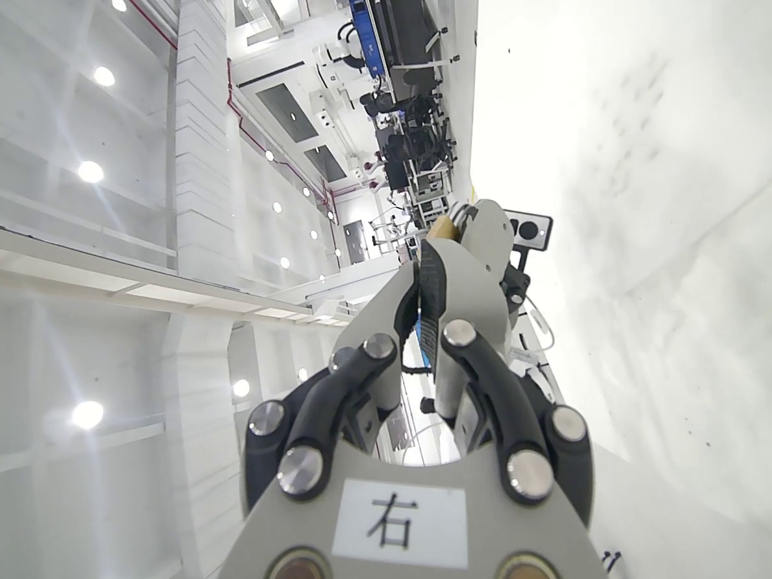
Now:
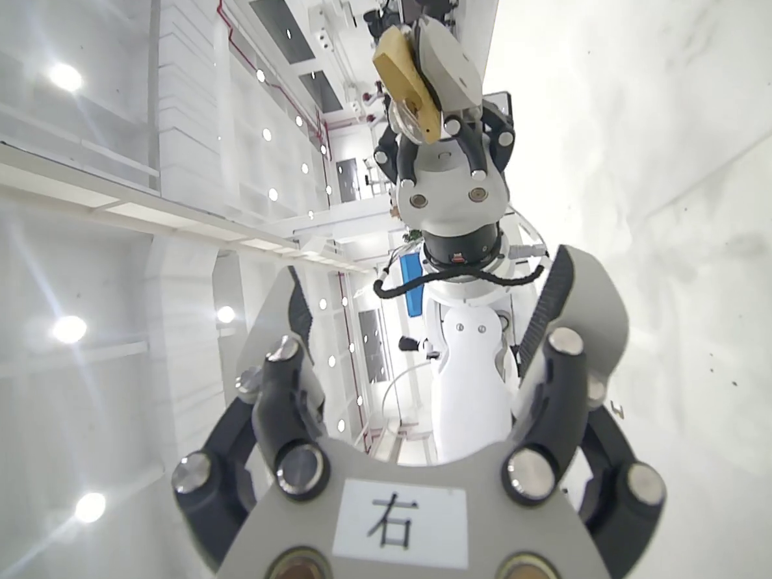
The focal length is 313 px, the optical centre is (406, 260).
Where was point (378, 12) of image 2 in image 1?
[372, 94]
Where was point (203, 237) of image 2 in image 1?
[218, 310]
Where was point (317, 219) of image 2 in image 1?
[328, 283]
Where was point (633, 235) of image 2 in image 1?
[605, 312]
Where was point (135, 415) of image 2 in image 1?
[151, 502]
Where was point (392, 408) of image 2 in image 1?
hidden
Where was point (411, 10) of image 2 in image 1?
[401, 90]
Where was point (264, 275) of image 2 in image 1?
[278, 343]
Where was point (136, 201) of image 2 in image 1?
[154, 282]
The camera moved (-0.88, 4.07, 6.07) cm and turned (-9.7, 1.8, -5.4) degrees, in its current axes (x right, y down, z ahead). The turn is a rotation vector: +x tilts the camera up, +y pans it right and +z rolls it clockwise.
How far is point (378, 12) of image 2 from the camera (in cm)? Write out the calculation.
Match in image 1: (372, 94)
Lens distortion: too large to triangulate
Estimated depth ≈ 387.6 cm
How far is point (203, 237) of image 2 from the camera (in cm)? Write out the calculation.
Match in image 1: (218, 310)
Lens distortion: too large to triangulate
Estimated depth ≈ 392.7 cm
